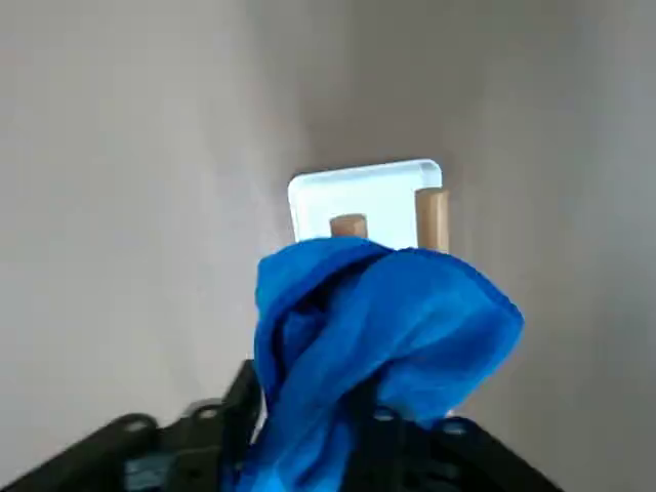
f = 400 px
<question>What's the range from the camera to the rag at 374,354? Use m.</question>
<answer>It's roughly 0.131 m from the lens.</answer>
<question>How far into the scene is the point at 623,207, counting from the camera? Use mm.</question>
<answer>It's 288 mm away.</answer>
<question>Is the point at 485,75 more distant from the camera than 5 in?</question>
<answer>Yes</answer>
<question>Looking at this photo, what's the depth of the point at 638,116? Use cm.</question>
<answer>Estimated at 26.7 cm.</answer>
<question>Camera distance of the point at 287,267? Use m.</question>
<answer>I'd estimate 0.152 m.</answer>
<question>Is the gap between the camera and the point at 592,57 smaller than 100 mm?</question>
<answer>No</answer>
